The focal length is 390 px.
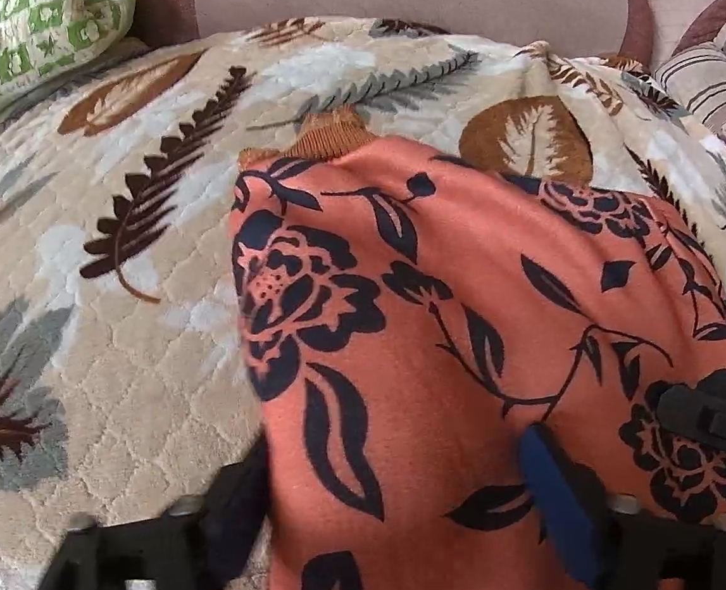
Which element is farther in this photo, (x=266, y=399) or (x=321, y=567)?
(x=266, y=399)

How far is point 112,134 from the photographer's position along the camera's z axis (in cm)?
24.4

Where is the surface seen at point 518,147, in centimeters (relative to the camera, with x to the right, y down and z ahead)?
(11.1, -11.1, 25.6)

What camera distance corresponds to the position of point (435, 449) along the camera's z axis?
3.45 inches

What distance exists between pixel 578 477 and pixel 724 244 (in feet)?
0.837

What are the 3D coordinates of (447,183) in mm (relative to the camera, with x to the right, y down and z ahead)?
(33, -45, 148)

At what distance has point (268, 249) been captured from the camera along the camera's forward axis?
0.418ft

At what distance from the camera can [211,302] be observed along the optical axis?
0.168 meters

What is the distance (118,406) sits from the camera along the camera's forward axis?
0.452 feet

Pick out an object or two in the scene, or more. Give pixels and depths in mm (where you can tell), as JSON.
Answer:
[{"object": "green patterned cushion", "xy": [11, 36]}, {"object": "leaf-patterned blanket", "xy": [87, 270], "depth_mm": 175}]

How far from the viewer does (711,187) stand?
0.856ft

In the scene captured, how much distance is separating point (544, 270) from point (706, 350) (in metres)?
0.080

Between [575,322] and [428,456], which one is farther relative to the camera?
[575,322]

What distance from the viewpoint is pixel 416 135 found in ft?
0.816

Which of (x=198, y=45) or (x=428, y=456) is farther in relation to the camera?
(x=198, y=45)

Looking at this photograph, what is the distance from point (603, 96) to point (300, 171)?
1.253ft

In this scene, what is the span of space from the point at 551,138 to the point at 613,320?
0.210 meters

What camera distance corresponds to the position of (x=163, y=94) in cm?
27.3
